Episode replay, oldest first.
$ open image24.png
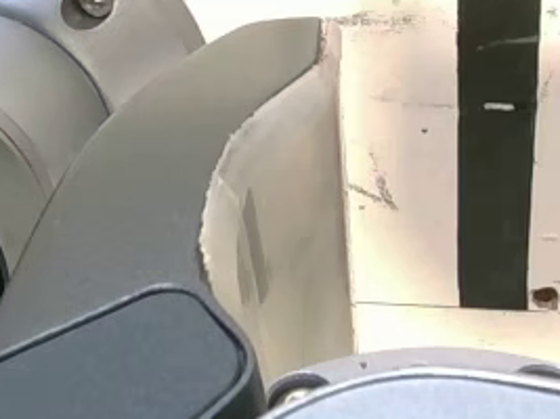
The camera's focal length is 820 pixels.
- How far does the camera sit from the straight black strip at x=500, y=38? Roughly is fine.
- Depth: 18 cm.
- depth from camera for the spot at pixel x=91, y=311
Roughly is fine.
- It's roughly 8 cm from the lens.
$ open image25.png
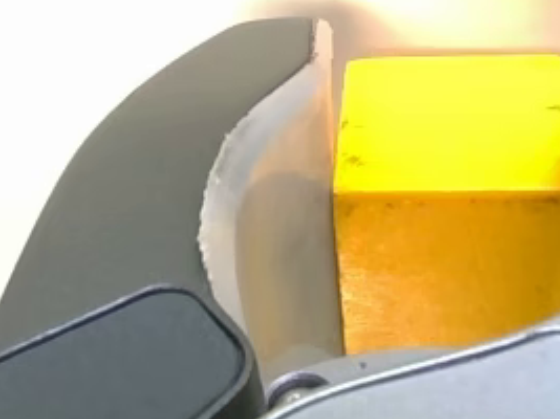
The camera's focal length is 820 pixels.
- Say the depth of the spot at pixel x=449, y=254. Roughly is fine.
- 12 cm, roughly.
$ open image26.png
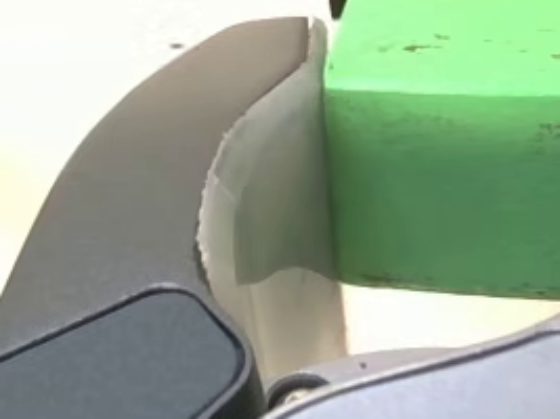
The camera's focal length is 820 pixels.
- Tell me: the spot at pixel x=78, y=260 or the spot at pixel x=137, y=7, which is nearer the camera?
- The nearer one is the spot at pixel x=78, y=260.
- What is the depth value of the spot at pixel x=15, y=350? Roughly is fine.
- Its depth is about 7 cm.
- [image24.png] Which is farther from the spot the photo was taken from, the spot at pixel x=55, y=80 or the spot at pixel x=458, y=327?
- The spot at pixel x=458, y=327 is further away.
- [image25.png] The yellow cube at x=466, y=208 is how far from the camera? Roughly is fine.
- I'd estimate 11 cm.
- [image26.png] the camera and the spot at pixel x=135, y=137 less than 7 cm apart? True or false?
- false
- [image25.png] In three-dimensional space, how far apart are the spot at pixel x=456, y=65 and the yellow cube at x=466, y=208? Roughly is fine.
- Best guess: 4 cm.
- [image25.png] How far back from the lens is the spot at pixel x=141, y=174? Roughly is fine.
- Maybe 9 cm.
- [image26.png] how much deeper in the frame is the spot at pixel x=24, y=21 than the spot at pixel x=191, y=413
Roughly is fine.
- 20 cm farther.
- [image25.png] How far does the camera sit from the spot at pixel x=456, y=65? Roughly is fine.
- Looks like 14 cm.
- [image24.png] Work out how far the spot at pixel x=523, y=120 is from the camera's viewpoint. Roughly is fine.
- Maybe 19 cm.
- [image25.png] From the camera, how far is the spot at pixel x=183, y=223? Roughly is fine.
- Somewhere near 8 cm.
